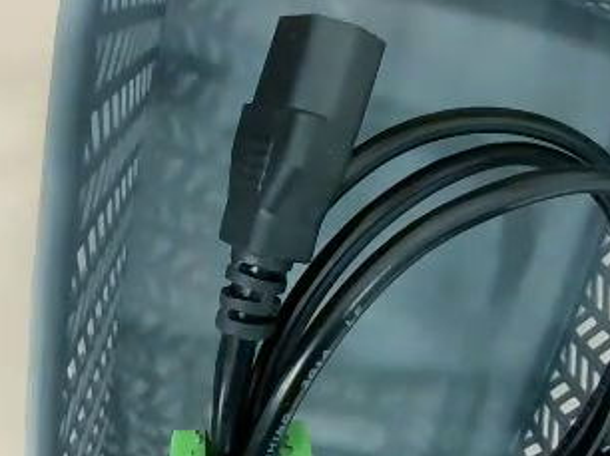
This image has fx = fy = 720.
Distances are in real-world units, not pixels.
<question>Please estimate how far the point at (252,407) lies from the point at (493,6). A rough figure will do.</question>
<answer>approx. 8 in</answer>
<question>Depth reading at the point at (252,407)? A rough figure will do.</question>
<answer>approx. 5 in</answer>
<question>Is the point at (294,241) more in the foreground than the point at (567,241)?</question>
<answer>yes</answer>
<question>depth from camera for the point at (493,6)
A rough figure will do.</question>
<answer>approx. 11 in</answer>
<question>How far away does the point at (116,176) sit from the point where this was shot? A rough figure will do.</question>
<answer>approx. 9 in</answer>
<question>i need the depth for the point at (527,66)
A rough figure will do.</question>
<answer>approx. 11 in</answer>
<question>How far away from the viewer does the point at (2,349) sit? A rough figure will do.</question>
<answer>approx. 12 in</answer>
<question>how far the point at (116,176) from the point at (527,66)
A rough figure will do.</question>
<answer>approx. 7 in</answer>
